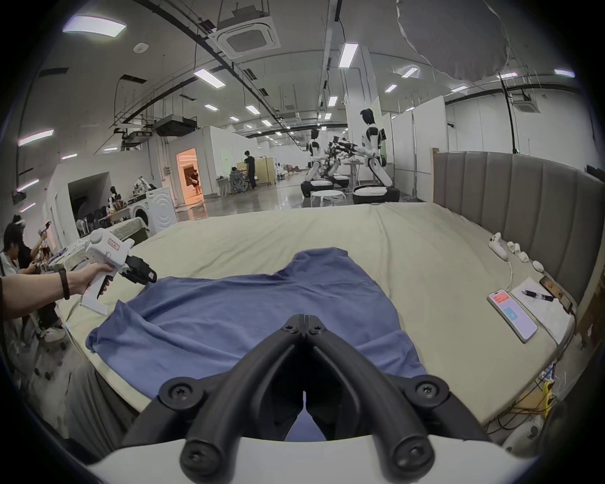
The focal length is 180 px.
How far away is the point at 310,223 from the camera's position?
0.809 metres

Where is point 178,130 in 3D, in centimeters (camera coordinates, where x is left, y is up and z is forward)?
(483.2, 437.0, 501.9)

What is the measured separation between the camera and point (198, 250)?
0.641 m

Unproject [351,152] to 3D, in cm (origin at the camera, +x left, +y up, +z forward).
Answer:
(-75.9, 137.5, 246.9)

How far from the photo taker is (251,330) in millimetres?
279

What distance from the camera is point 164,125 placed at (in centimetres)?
422.0

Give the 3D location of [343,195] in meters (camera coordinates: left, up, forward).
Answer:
(-0.389, 0.441, 1.627)

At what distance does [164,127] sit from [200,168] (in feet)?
7.976

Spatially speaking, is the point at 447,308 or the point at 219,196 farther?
the point at 219,196

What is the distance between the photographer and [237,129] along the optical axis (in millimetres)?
7046

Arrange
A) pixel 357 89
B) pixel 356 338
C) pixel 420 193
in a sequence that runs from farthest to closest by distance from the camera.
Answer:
1. pixel 357 89
2. pixel 420 193
3. pixel 356 338

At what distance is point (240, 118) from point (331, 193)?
8.019 m

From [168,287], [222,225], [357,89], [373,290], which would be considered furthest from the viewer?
[357,89]

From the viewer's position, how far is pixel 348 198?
11.710ft

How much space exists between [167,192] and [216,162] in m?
4.849

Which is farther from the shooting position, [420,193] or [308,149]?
[308,149]

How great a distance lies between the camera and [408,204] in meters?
1.016

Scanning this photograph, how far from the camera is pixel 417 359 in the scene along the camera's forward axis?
18.1 cm

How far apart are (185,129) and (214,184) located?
9.031 ft

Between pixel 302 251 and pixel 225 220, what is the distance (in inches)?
29.43

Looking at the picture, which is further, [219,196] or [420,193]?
[219,196]

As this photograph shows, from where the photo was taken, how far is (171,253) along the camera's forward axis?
0.634 meters

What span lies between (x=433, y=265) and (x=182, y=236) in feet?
3.658
